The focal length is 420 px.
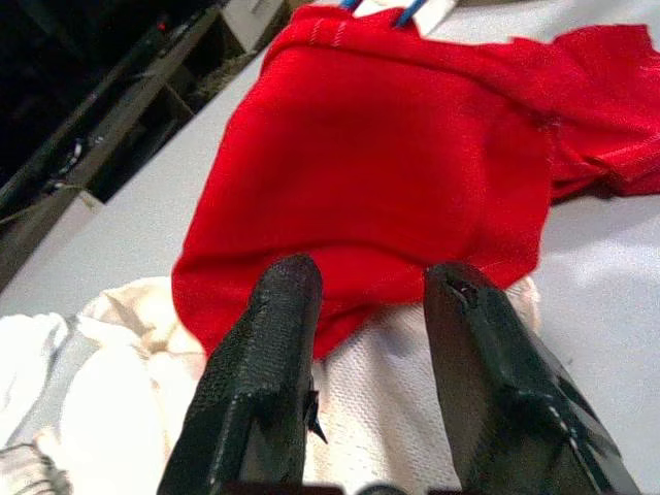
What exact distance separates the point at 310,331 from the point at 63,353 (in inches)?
18.19

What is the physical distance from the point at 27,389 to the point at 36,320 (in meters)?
0.11

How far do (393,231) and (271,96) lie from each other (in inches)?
2.89

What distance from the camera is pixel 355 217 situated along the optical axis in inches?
6.89

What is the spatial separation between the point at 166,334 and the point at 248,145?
184 mm

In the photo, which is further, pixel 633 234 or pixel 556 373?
pixel 633 234

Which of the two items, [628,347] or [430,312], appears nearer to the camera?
[430,312]

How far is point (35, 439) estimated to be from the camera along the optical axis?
229 mm

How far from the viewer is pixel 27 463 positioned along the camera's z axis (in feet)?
0.71

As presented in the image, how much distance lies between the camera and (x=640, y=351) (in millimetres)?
179

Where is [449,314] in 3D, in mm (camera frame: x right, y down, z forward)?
(22, 13, 81)

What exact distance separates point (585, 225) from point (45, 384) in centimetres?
47.9

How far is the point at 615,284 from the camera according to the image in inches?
7.89

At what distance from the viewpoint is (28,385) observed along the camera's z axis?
0.41 m

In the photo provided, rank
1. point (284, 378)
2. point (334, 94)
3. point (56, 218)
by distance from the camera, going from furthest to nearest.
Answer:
point (56, 218) → point (334, 94) → point (284, 378)

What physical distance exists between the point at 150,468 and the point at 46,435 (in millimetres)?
99

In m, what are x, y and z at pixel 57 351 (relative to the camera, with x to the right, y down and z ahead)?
(-0.292, 0.109, 0.441)

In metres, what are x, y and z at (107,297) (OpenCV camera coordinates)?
(-0.177, 0.039, 0.328)

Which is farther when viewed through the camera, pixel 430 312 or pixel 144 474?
pixel 144 474

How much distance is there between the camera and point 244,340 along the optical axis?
65 mm

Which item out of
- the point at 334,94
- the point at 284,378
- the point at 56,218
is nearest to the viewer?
the point at 284,378

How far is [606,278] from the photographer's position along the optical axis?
0.668ft

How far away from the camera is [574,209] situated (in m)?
0.23
